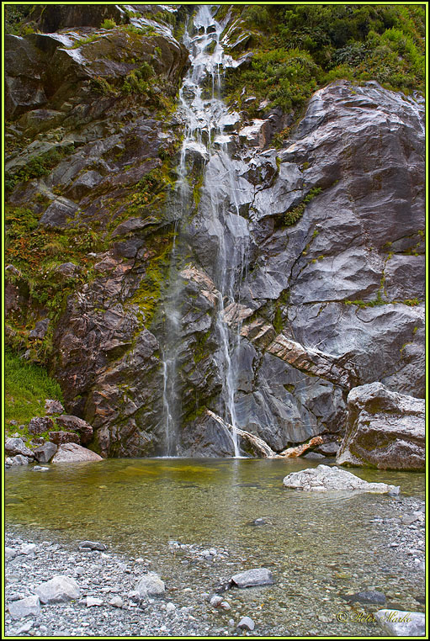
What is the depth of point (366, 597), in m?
2.900
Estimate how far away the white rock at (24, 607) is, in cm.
268.0
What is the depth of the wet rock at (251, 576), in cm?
318.0
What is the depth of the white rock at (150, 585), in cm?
302.3
